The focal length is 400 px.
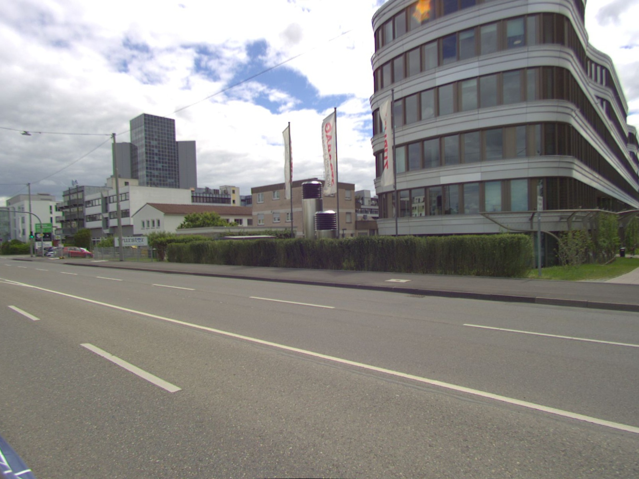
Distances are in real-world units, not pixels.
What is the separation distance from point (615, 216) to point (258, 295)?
108 feet

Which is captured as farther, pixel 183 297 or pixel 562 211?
pixel 562 211

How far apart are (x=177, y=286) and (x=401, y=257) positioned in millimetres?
8575

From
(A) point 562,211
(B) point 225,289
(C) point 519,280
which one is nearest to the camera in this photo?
(C) point 519,280

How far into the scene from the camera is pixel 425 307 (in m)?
9.19

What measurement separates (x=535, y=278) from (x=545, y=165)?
55.9 ft

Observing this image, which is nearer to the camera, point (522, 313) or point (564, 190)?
point (522, 313)

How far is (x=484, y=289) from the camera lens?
10606 mm

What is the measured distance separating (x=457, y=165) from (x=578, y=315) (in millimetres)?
22127

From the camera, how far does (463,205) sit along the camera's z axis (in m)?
28.7

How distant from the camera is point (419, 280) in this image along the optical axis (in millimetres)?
12965

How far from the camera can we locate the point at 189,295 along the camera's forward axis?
11778 mm

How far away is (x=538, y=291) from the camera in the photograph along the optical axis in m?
10.1

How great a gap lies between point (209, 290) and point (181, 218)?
54.6m

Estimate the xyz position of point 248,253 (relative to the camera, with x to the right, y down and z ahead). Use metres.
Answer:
(-4.05, 0.78, 22.47)

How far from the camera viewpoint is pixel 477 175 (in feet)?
91.0

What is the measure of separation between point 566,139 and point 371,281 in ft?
69.7

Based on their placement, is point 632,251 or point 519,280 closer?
point 519,280

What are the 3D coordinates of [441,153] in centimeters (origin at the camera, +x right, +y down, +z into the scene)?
(881, -611, 2926)

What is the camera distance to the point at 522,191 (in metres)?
27.2

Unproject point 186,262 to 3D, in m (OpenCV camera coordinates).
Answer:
(-9.07, 1.54, 26.87)

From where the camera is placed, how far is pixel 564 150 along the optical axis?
26913 millimetres

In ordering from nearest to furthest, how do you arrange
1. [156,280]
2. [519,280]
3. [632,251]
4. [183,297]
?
1. [183,297]
2. [519,280]
3. [156,280]
4. [632,251]
